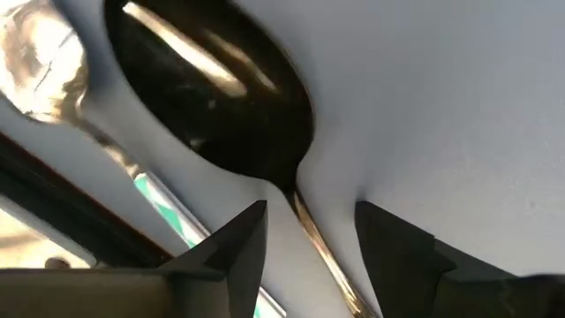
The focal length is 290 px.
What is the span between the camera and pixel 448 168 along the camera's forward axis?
0.091 metres

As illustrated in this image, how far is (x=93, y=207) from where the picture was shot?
11.1 centimetres

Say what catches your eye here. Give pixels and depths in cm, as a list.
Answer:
- dark spoon [212, 97]: 8.5 cm
- shiny silver spoon [40, 57]: 7.9 cm

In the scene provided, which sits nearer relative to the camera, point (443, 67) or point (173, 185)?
point (443, 67)

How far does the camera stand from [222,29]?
0.076 metres

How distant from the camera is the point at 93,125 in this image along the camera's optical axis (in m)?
0.096

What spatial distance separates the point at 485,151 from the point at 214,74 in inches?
3.33

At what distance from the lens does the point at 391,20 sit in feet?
0.235

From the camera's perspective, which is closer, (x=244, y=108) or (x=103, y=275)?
(x=103, y=275)

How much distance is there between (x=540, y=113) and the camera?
0.261ft

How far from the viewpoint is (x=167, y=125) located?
0.092 m

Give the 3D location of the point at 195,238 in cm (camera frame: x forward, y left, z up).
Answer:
(10.9, 3.4, -2.9)

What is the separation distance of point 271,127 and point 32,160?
9.0 cm

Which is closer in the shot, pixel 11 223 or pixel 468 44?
pixel 468 44

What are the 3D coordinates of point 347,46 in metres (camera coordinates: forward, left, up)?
(0.076, -0.017, 0.031)

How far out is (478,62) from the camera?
0.074 metres

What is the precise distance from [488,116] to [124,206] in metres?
0.129

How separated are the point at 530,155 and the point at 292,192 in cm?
7.5
